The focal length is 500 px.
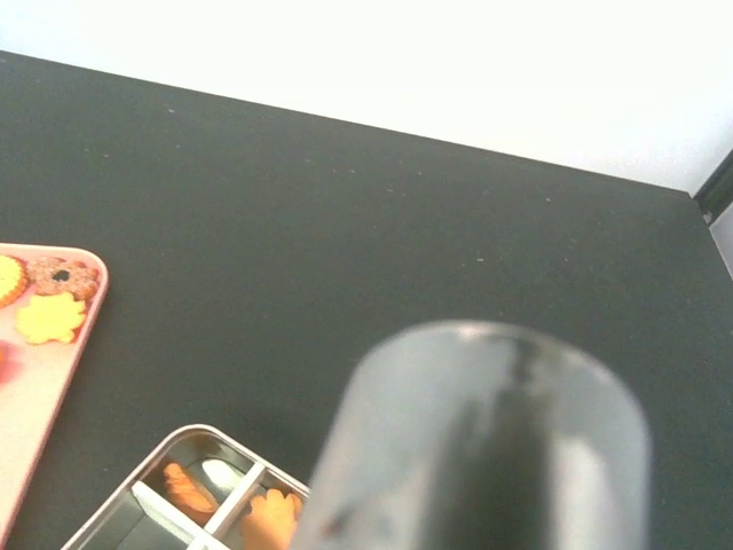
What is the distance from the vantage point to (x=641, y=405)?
1.248 feet

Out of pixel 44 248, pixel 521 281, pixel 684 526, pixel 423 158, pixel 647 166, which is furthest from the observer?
pixel 647 166

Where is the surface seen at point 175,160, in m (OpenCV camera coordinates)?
(-0.183, -0.110, 0.492)

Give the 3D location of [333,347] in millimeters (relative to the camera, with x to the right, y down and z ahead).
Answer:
(-24, 55, 379)

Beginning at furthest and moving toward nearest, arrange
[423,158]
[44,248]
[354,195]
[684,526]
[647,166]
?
[647,166], [423,158], [354,195], [44,248], [684,526]

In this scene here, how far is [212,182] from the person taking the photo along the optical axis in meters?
0.48

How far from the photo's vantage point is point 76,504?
0.29 m

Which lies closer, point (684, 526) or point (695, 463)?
point (684, 526)

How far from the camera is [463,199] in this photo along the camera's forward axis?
1.686 ft

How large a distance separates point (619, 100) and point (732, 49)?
0.11 meters

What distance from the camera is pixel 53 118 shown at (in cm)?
51.0

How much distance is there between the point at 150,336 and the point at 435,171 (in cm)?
32.8

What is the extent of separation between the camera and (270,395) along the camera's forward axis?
1.144 ft

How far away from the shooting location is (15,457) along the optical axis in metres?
0.30

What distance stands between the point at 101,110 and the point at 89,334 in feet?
0.92

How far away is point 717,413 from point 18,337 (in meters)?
0.53

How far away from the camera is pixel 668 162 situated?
1.941ft

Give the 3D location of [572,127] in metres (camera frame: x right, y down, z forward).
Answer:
(0.247, -0.176, 0.577)

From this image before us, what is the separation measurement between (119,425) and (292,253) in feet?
0.60

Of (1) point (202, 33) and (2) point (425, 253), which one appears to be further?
(1) point (202, 33)

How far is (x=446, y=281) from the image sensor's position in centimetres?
43.8

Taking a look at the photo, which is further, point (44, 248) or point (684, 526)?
point (44, 248)

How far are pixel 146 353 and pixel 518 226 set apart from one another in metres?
0.36
